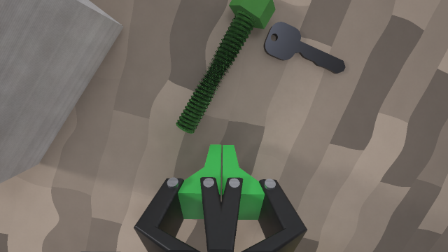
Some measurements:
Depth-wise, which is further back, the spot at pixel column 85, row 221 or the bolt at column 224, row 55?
The spot at pixel column 85, row 221 is further away.
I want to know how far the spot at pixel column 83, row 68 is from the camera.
Its depth is about 10.5 cm.
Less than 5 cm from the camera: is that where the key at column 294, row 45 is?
nope
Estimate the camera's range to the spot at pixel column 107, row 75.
Maybe 11.9 cm.
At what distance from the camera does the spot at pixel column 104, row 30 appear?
It's roughly 10.0 cm from the lens.
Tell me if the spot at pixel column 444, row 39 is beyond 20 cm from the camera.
nope
